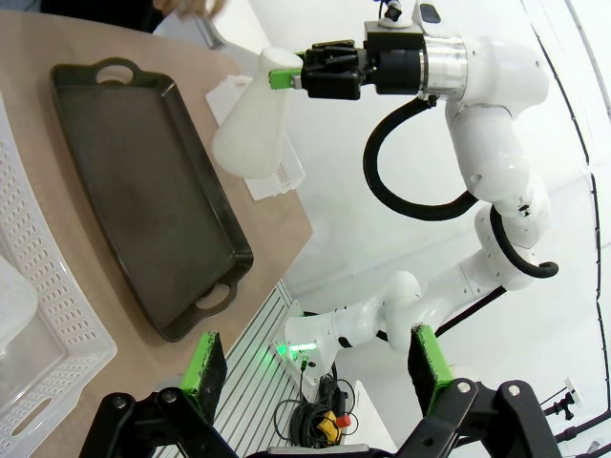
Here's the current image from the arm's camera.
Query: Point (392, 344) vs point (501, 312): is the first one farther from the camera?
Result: no
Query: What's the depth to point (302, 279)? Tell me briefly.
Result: 204.0 centimetres, roughly.
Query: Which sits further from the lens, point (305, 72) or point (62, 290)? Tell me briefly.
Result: Point (305, 72).
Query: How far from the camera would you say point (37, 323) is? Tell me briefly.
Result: 25.5 centimetres or so.
